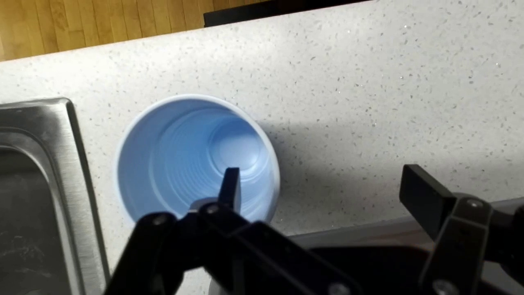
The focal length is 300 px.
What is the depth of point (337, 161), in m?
0.268
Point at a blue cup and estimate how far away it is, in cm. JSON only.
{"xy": [193, 136], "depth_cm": 23.5}
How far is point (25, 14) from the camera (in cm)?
116.7
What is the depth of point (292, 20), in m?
0.259
